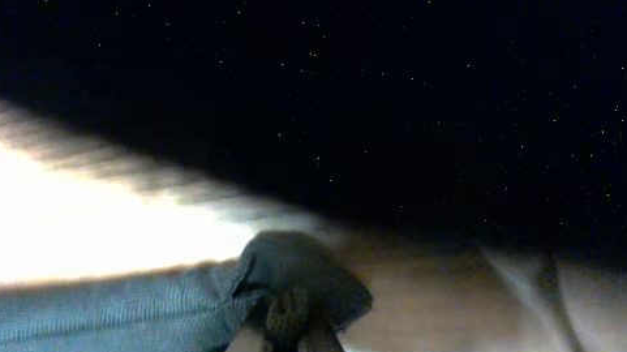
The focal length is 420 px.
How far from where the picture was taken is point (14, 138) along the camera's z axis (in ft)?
0.369

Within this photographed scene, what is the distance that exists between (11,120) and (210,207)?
0.064 meters

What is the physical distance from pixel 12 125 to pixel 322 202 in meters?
0.090

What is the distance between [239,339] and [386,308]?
0.135ft

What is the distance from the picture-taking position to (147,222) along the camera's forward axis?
107 mm

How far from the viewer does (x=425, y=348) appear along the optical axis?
10.2cm

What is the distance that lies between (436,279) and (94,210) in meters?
0.091

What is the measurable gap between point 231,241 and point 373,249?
0.118 feet

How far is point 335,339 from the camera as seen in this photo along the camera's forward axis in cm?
7.3

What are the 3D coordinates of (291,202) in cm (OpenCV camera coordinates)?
(-0.5, 0.6, 9.9)

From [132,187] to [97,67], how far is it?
0.032 metres

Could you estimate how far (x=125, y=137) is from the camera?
0.341 ft

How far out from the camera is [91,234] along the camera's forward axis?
0.116m

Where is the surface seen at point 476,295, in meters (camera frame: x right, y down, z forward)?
(0.037, 0.027, 0.100)

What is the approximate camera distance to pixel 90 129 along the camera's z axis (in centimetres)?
10.6

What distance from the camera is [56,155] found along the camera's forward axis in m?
0.112

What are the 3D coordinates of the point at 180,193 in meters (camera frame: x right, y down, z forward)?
(-0.033, 0.004, 0.102)

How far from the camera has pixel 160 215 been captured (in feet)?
0.339
